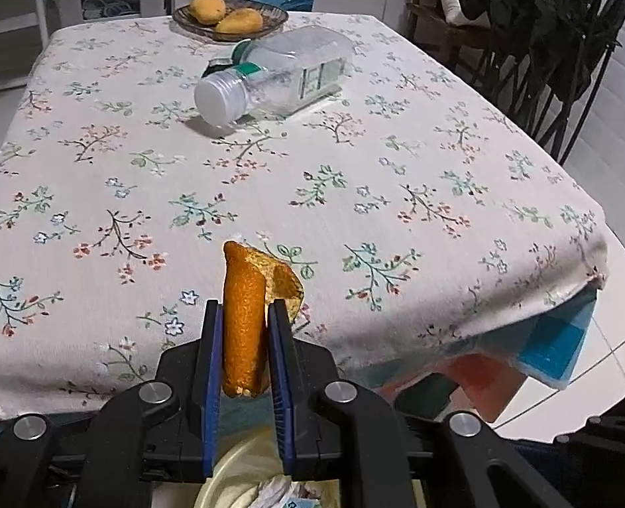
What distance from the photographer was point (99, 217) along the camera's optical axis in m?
0.222

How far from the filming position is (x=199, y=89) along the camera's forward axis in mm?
280

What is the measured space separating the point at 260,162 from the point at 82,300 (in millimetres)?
158

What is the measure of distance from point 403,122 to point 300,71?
0.359ft

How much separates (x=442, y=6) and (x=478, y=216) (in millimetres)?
1393

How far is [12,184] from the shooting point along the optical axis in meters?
0.223

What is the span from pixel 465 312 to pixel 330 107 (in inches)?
8.64

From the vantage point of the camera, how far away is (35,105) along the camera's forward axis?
29.2 centimetres

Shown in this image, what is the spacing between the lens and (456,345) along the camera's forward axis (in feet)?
1.180

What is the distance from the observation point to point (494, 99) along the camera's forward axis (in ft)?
4.169

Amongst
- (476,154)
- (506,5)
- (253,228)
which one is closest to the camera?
(253,228)

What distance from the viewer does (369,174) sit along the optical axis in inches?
11.52

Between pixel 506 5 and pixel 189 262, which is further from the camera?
pixel 506 5

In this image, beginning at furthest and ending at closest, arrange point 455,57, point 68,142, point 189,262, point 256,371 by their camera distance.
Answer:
point 455,57
point 68,142
point 189,262
point 256,371

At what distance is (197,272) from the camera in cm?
20.8

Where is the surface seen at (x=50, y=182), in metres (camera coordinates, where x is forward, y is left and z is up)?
(0.232, 0.176, 0.046)

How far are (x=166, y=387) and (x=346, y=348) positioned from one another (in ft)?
0.496

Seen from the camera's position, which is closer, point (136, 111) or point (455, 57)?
point (136, 111)

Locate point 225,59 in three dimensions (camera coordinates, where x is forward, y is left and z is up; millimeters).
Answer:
(379, 85, 199)

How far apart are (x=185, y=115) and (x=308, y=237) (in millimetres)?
163

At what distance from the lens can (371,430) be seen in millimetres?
72

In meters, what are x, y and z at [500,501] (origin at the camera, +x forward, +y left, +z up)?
(0.058, -0.036, -0.044)

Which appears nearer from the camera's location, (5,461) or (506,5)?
(5,461)
